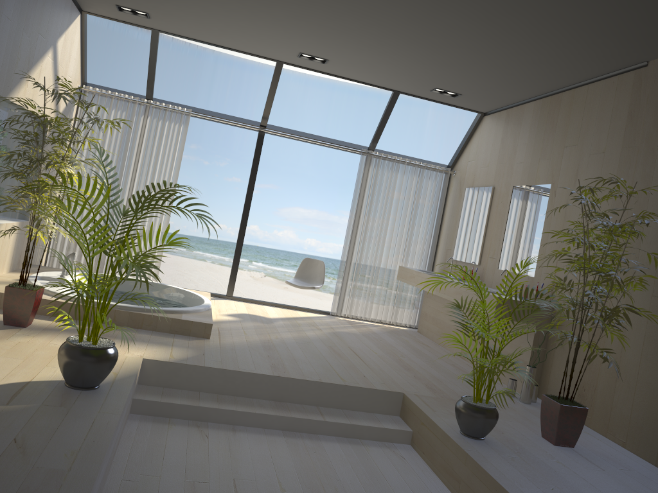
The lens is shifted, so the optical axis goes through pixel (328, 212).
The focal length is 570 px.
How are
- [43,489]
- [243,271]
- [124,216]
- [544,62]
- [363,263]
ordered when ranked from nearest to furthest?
[43,489] < [124,216] < [544,62] < [363,263] < [243,271]

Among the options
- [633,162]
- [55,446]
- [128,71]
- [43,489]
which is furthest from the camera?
[128,71]

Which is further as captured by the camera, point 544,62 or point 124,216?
point 544,62

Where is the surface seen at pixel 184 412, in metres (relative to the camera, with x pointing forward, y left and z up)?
(3.51, 0.89, -1.23)

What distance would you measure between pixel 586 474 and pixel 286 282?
3778 millimetres

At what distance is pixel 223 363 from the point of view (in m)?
3.96

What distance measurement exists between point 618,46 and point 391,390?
2982 millimetres

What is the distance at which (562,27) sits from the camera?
3.97 metres

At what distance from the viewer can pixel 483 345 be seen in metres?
3.12

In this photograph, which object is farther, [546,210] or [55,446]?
[546,210]

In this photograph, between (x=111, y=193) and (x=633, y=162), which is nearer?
(x=633, y=162)

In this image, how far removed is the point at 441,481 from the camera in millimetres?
3327

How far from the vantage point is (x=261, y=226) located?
17.1 m

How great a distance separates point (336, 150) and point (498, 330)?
1421cm

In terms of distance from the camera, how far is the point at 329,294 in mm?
17228

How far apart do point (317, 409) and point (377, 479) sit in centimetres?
81

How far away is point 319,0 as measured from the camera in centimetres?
434

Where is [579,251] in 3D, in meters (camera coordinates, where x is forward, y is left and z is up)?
(4.62, -2.04, -0.32)

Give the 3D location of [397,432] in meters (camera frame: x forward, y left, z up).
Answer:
(3.81, -0.46, -1.48)

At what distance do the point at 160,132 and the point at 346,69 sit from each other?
2.23 metres

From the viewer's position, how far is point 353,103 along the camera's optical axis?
17.4 m

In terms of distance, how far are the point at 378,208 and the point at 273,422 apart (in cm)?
386

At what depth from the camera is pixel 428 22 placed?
4.34 metres
